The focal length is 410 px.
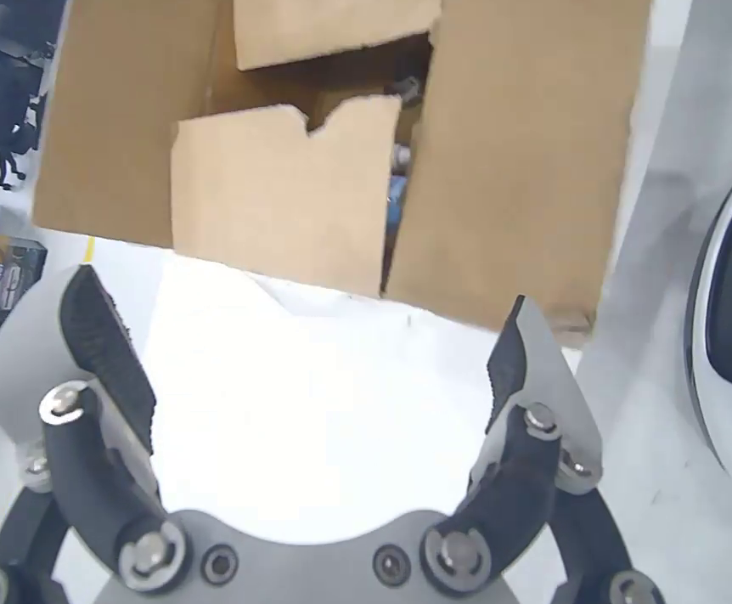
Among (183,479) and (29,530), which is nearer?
(29,530)

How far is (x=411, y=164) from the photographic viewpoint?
0.24 metres

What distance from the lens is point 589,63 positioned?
0.532 ft

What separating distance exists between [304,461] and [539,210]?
1.320ft

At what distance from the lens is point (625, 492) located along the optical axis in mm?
821

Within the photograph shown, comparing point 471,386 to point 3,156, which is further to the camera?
point 3,156

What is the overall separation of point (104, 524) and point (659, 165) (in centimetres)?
103.7

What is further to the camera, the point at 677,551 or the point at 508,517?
the point at 677,551

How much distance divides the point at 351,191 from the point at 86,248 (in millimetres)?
2452

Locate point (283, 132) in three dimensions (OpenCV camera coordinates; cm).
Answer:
(-5.8, -12.1, 27.7)

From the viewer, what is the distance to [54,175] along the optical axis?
0.30 meters

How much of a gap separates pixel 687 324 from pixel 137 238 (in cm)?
75.1

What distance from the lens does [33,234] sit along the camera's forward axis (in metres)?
2.54

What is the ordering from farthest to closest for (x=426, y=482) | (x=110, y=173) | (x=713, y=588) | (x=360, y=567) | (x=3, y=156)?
(x=3, y=156)
(x=713, y=588)
(x=426, y=482)
(x=110, y=173)
(x=360, y=567)

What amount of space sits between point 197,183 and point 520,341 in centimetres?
31.4

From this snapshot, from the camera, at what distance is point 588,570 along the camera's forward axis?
0.259 ft

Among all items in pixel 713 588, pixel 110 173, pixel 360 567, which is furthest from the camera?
pixel 713 588

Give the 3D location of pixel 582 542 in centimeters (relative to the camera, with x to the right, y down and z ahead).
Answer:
(4.1, 4.5, 8.2)

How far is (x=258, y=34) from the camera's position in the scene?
1.177 ft

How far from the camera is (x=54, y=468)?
6.5cm

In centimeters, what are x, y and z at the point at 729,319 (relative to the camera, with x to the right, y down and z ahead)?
(48.2, 2.4, 57.5)

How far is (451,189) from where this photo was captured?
0.21 metres

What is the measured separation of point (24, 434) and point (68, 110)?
1.127 feet
